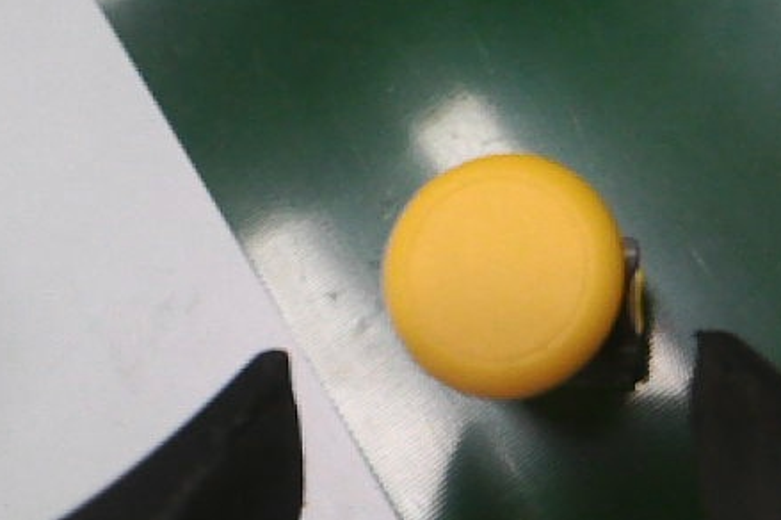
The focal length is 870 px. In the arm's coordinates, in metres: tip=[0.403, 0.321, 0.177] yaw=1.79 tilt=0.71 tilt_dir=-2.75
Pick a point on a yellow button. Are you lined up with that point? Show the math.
Yellow button: pixel (504, 262)
Spot straight below the gripper: (563, 439)
Error right in the picture ≈ -0.002 m
Error up in the picture ≈ 0.021 m
Picture right, in the arm's axes = (cos(yaw), sin(yaw)) = (cos(1.79), sin(1.79)) = (-0.217, 0.976)
Picture up, in the arm's axes = (-sin(yaw), cos(yaw)) = (-0.976, -0.217)
Move = error right × picture right + error up × picture up = -0.002 × (-0.217, 0.976) + 0.021 × (-0.976, -0.217) = (-0.020, -0.007) m
New position = tip + move = (0.403, 0.321) + (-0.020, -0.007) = (0.383, 0.314) m
Length of the move = √((-0.020)² + (-0.007)²) = 0.021 m
Lined up (within 0.02 m)? 0.021 ≥ 0.02, so no
